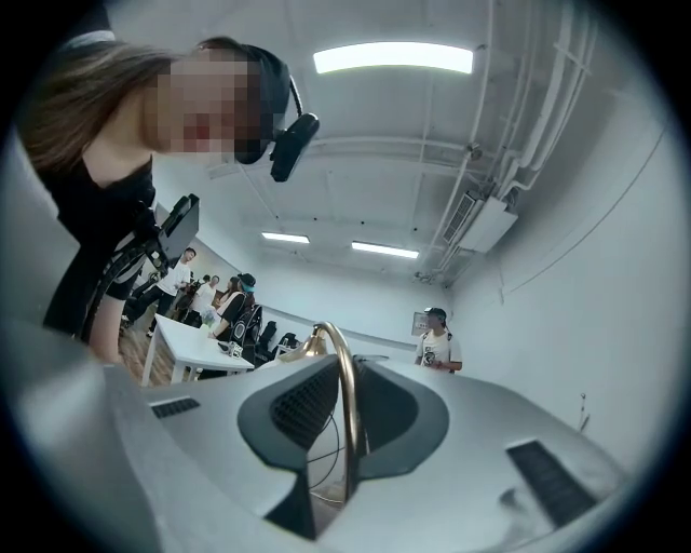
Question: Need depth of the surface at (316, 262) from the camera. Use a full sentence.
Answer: The surface at (316, 262) has a depth from the camera of 4.34 m.

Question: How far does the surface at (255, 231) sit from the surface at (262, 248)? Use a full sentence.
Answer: From the surface at (262, 248) to the surface at (255, 231) it is 0.80 m.

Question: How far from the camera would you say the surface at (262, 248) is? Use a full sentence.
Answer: The z-distance from the camera to the surface at (262, 248) is 4.64 m.

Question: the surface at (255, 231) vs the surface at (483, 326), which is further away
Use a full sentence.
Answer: For the surface at (255, 231) versus the surface at (483, 326), the deeper object is the surface at (255, 231).

